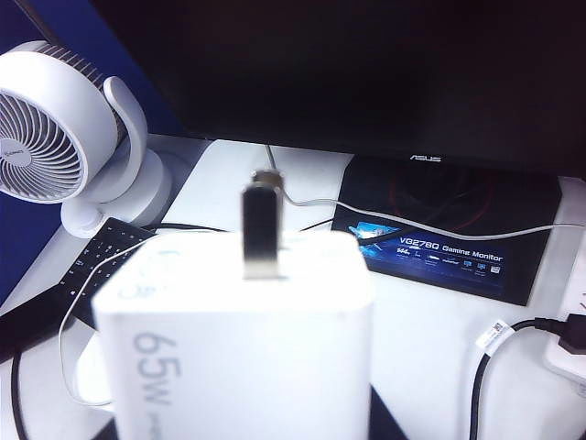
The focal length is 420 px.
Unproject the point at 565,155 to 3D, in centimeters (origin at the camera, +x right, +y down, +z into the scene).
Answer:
(22.6, -5.4, 35.4)

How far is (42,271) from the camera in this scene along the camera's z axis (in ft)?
2.312

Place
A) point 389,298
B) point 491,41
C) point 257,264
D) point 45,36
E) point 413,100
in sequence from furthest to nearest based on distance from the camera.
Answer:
point 45,36
point 389,298
point 413,100
point 491,41
point 257,264

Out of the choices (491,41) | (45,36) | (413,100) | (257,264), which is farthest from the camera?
(45,36)

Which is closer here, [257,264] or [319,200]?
[257,264]

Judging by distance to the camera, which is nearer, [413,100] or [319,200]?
[413,100]

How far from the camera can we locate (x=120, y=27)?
1.359 feet

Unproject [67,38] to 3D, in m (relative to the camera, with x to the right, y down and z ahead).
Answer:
(-0.391, -0.304, 0.707)

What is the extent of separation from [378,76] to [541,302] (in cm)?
30.2

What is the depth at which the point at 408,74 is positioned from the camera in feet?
1.111

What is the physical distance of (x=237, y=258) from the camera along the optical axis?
0.082m

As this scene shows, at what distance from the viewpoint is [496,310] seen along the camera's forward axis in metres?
0.459

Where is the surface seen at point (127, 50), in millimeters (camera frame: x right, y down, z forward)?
(-179, -176, 440)

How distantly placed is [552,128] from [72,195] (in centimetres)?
60.8

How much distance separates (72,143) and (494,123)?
0.514 m

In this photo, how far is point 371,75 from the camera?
0.354m

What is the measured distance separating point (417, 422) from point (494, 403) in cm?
7.8

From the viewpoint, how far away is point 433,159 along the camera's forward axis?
0.419 m

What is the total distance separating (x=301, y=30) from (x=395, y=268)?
297 millimetres

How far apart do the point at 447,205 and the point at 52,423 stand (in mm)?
563

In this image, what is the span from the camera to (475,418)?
1.294 ft

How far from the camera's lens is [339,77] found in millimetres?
369
